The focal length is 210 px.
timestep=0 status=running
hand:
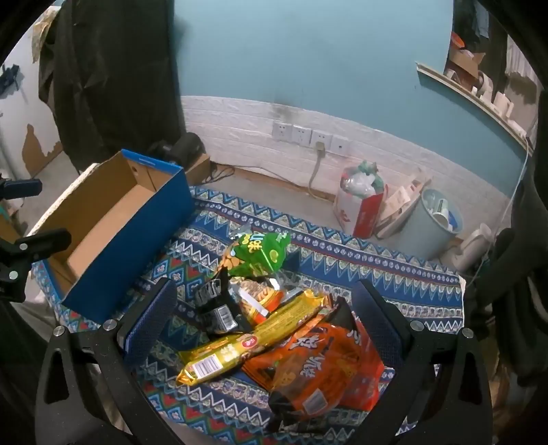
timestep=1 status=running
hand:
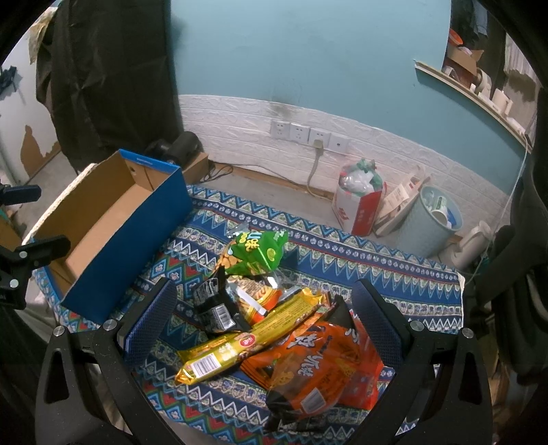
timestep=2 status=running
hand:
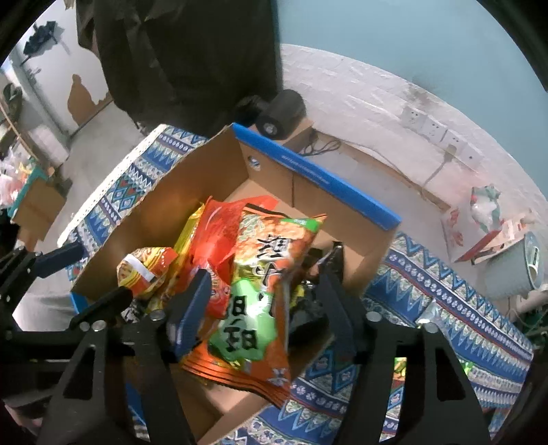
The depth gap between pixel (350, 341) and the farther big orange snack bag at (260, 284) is 7cm.
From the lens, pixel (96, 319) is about 8cm away.
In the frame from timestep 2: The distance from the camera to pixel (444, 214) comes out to 64cm.
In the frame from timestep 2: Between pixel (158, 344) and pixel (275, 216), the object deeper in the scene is pixel (275, 216).
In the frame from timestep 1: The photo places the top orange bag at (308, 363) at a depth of 17cm.
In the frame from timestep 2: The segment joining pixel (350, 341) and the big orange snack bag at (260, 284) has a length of 8cm.
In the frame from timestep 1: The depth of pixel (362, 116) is 69cm.
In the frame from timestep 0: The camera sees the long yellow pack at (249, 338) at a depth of 23cm.
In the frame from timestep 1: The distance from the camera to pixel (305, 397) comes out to 14cm.
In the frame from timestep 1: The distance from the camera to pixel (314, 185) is 103cm.
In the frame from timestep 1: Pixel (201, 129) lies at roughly 101cm from the camera.
